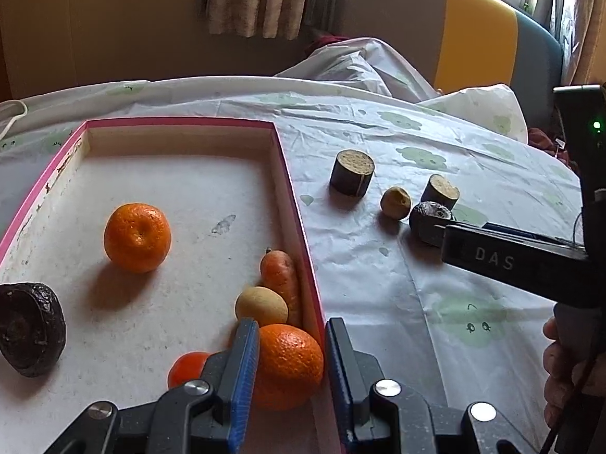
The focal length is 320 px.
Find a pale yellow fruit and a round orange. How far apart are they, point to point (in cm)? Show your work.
Pale yellow fruit: at (261, 304), depth ~ 15.2 cm
Round orange: at (137, 234), depth ~ 16.0 cm
Offset in the image plane ~ 7.7 cm
Depth offset = 16.0 - 15.2 = 0.8 cm
Straight-line distance = sqrt(offset in the image plane**2 + depth offset**2) = sqrt(7.7**2 + 0.8**2) = 7.7 cm
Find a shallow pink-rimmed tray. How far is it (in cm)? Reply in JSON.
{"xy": [218, 175], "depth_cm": 25.8}
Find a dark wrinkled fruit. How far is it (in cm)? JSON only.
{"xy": [27, 316], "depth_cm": 11.4}
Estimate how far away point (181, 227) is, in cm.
21.1
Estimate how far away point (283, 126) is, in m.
0.338
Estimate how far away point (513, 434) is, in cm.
5.1
